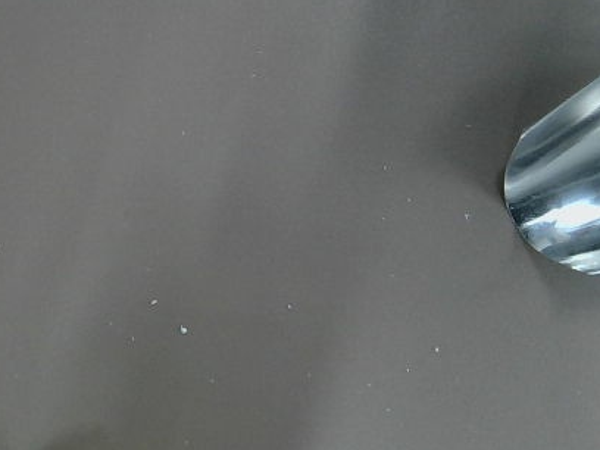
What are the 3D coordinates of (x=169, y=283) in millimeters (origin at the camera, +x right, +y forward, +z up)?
(-63, 328, -28)

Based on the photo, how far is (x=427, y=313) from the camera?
0.32 metres

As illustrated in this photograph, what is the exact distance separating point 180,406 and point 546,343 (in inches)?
6.83

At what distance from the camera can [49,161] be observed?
33.3 cm

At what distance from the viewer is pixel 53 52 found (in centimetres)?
33.5

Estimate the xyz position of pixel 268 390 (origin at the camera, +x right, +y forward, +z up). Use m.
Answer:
(-0.015, 0.324, -0.078)

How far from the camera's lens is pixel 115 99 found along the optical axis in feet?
1.09

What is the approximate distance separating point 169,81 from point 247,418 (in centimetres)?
16.8

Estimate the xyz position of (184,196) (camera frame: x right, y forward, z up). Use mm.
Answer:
(-56, 329, 14)

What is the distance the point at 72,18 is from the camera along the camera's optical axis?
1.102 feet

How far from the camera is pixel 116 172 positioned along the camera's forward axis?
13.04 inches

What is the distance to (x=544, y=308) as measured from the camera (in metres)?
0.32

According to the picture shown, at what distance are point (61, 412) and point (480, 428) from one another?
0.20 m

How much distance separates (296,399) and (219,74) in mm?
161

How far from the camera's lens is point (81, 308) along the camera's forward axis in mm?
329

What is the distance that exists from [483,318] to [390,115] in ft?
0.34

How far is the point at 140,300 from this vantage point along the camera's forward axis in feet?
1.07

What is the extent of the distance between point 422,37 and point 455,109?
38mm
